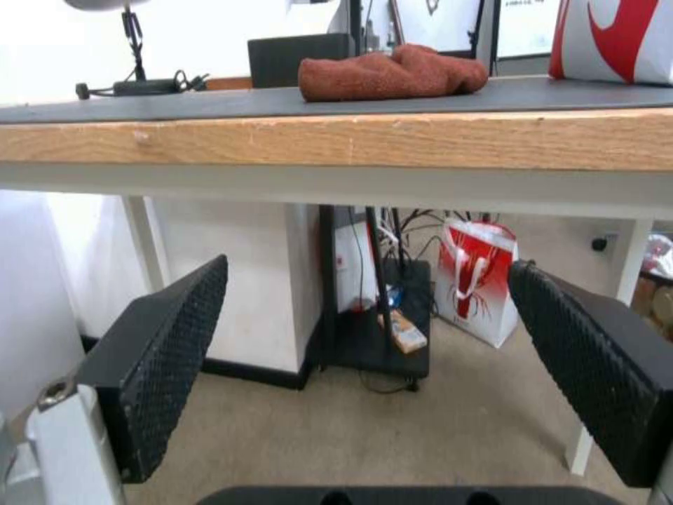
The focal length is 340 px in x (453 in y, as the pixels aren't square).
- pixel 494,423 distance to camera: 100.6 cm
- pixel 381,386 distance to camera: 115.0 cm
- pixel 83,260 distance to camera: 124.2 cm
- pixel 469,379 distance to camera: 114.4 cm
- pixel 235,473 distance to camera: 94.3 cm
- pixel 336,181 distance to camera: 19.5 cm
